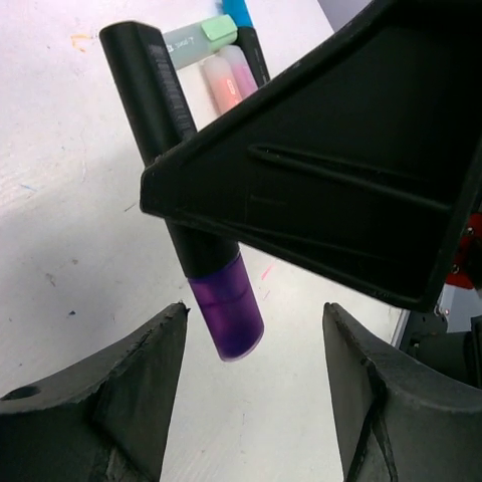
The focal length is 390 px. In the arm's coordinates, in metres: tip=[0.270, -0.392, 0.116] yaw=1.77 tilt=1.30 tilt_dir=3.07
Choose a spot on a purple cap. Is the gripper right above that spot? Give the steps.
Purple cap: at (226, 314)
Where the gripper would land: (259, 308)
Error right in the picture ~ -0.023 m
Error up in the picture ~ -0.007 m
Picture right, in the arm's axes = (cos(yaw), sin(yaw)) = (cos(1.77), sin(1.77)) = (-0.198, 0.980)
Picture up, in the arm's axes = (-sin(yaw), cos(yaw)) = (-0.980, -0.198)
Move = error right * picture right + error up * picture up = -0.023 * (-0.198, 0.980) + (-0.007) * (-0.980, -0.198) = (0.011, -0.021) m
New position = tip + move = (0.270, -0.392) + (0.011, -0.021) = (0.281, -0.413) m
Length of the move = sqrt(0.011**2 + (-0.021)**2) = 0.024 m
Lined up (within 0.02 m)? 0.024 >= 0.02, so no
